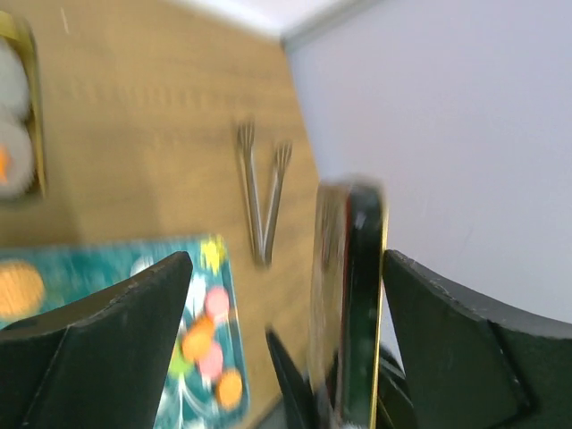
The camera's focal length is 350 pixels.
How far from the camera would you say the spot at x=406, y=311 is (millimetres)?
Close to 119 mm.
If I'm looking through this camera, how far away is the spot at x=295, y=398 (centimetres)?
Looks like 23.5 cm.
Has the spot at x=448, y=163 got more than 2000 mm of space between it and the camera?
no
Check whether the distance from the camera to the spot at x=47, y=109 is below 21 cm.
no
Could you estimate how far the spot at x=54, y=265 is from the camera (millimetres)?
About 358 mm from the camera.
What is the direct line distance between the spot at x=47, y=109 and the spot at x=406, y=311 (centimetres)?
Around 44.0 cm, point to point.
